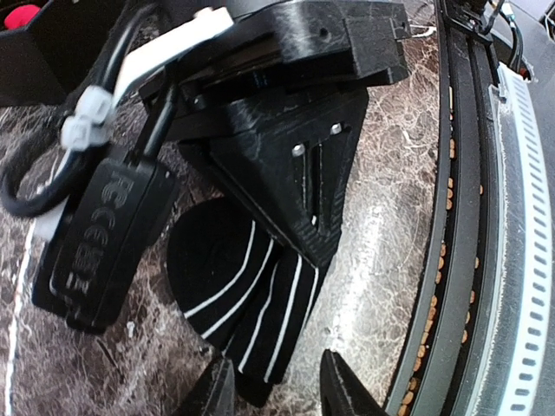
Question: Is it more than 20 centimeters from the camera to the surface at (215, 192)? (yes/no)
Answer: No.

